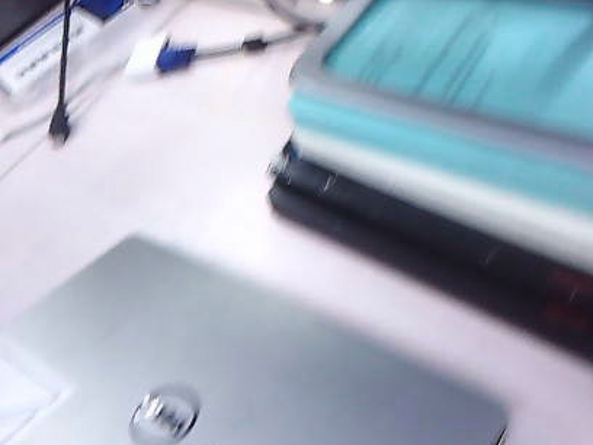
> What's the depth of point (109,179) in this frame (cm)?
62.0
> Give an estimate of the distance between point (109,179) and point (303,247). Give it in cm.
22.7
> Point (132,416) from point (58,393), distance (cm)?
6.5
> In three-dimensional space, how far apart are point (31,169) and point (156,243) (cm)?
22.1
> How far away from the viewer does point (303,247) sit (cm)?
49.9
